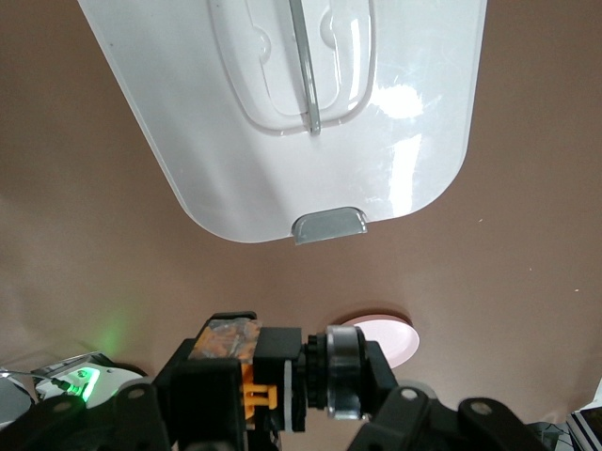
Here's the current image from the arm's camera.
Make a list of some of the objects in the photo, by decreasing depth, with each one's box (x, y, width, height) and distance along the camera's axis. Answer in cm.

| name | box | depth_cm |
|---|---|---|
| white device with green light | [34, 352, 111, 57] | 68.5 |
| pink round disc | [344, 315, 76, 53] | 68.4 |

